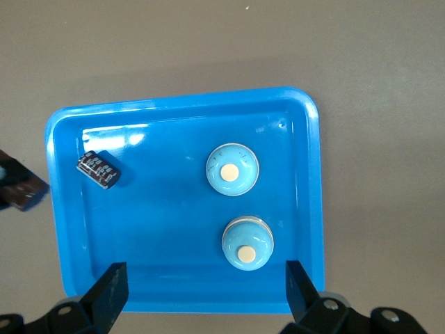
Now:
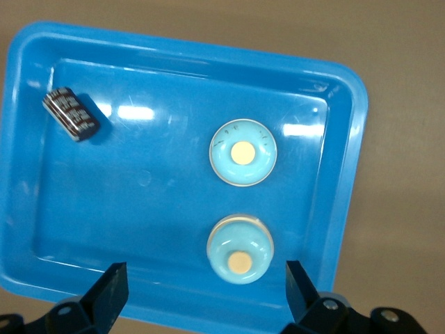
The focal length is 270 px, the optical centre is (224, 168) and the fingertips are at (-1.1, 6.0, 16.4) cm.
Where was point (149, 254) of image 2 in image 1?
[179, 260]
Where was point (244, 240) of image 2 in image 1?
[247, 236]
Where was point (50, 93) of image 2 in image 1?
[80, 158]
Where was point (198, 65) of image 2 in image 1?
[183, 111]
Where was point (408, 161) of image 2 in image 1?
[365, 145]
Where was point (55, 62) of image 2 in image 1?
[78, 133]
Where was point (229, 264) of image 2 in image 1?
[239, 257]
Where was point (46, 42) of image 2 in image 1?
[67, 121]
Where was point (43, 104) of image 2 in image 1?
[76, 167]
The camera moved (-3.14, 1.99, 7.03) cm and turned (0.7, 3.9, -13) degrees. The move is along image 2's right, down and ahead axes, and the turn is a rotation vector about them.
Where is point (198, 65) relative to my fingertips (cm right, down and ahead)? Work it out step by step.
Match in image 1: (183, 111)
Lens distortion: small
With the camera's turn undone = (183, 111) rotated by (-0.7, -3.9, 13) degrees = (178, 104)
Parallax in y = 104 - 65 = 39 px
Pixels from centre = 104 - 168 = -64 px
Depth = (focal length × move down - pixels from centre × move ahead) / parallax = (270 × 1.99 - (-64) × 7.03) / 39 = (537.3 - (-449.92)) / 39 = 987.22 / 39 = 25.3 cm
Right of the camera = (x - centre x) × depth / focal length = (198 - 224) × 25.3 / 270 = -2.4 cm
Down from the camera = (y - centre y) × depth / focal length = (65 - 168) × 25.3 / 270 = -9.7 cm
From the fingertips = (right, down, depth) - fingertips = (-2.4, -9.7, 25.3) - (-1.1, 6.0, 16.4) = (-1.3, -15.7, 8.9) cm
If I closed now, would that point be between the fingertips? no
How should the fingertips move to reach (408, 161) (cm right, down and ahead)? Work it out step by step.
Match in image 1: (365, 145)
Lens distortion: small
With the camera's turn undone = (365, 145) rotated by (-0.7, -3.9, 13) degrees = (344, 178)
Parallax in x = 344 - 408 = -64 px
Pixels from centre = 344 - 224 = 120 px
Depth = (focal length × move right - pixels from centre × move ahead) / parallax = (270 × (-3.14) - 120 × 7.03) / (-64) = (-847.8 - 843.6) / (-64) = -1691.4 / (-64) = 26.4 cm
Right of the camera ≈ 18.2 cm
Down from the camera ≈ -0.6 cm
From the fingertips = (right, down, depth) - fingertips = (18.2, -0.6, 26.4) - (-1.1, 6.0, 16.4) = (19.3, -6.6, 10.0) cm
If I closed now, would that point be between the fingertips? no
